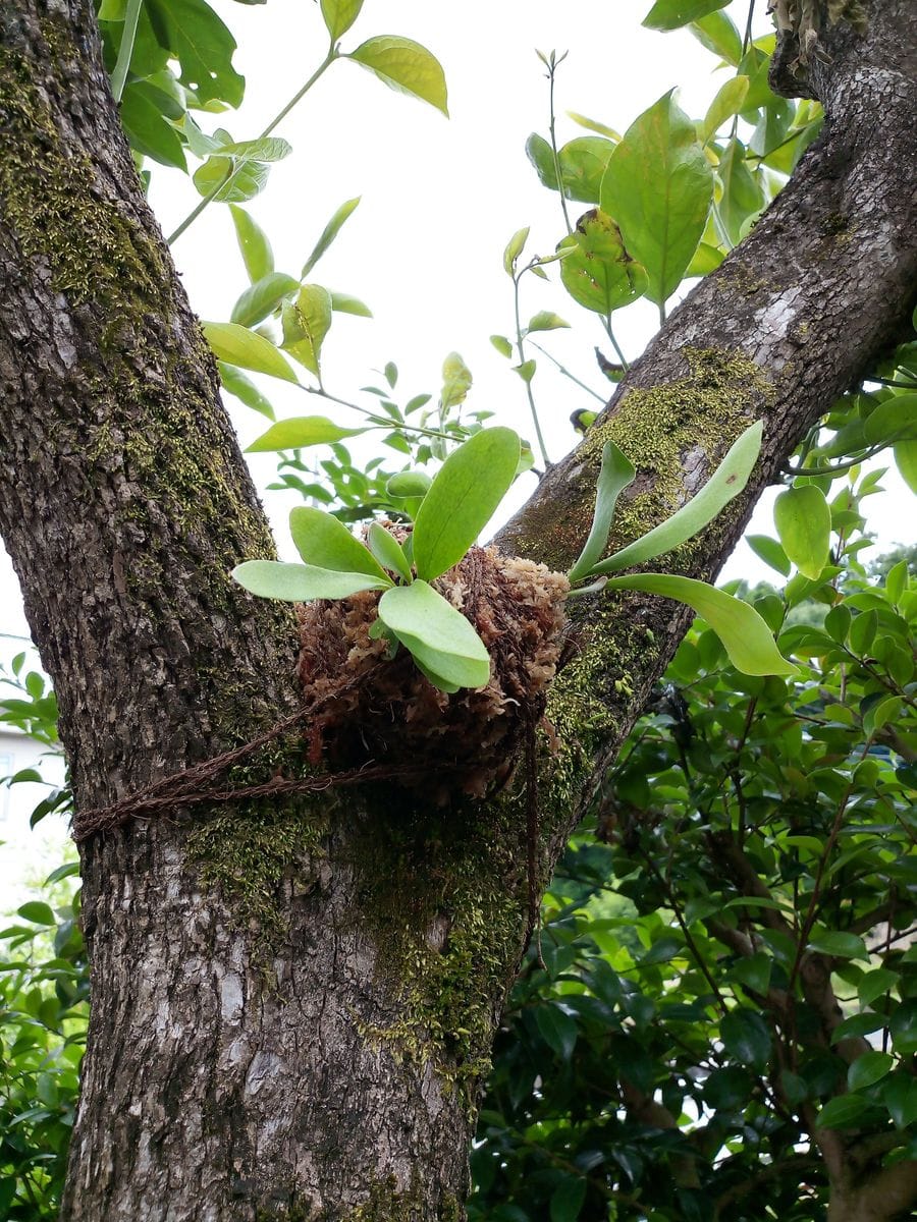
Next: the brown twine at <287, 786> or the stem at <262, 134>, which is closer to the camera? The brown twine
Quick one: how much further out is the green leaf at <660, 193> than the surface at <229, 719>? ~0.180 meters
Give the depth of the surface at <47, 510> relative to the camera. ~0.640 meters
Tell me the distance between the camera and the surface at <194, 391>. ~0.668 meters
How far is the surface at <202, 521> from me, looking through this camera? ~0.645 meters
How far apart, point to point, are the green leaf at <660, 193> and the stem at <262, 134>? ~0.243 meters
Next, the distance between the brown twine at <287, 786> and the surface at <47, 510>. ~0.179 meters
